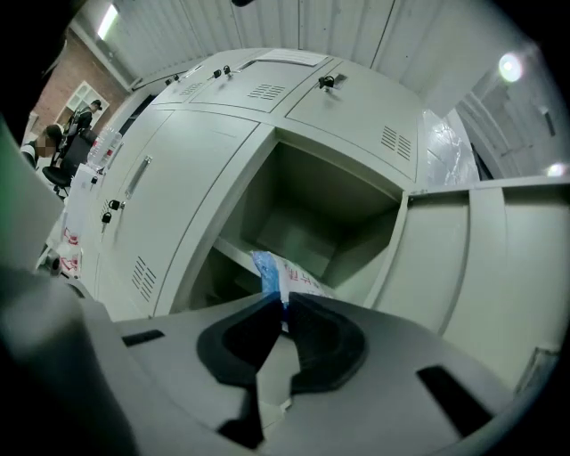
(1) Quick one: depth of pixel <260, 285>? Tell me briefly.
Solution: 552 millimeters from the camera.
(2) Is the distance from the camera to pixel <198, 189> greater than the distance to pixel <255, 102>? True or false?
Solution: false
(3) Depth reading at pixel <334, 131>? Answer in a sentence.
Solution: Its depth is about 193 millimeters.
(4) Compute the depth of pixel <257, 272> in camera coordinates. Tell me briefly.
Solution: Estimated at 213 millimeters.
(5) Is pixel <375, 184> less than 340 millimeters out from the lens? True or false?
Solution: true
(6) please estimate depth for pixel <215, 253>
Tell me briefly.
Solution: Maybe 291 millimeters.
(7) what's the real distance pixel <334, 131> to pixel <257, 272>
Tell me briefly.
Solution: Best guess: 271 millimeters.
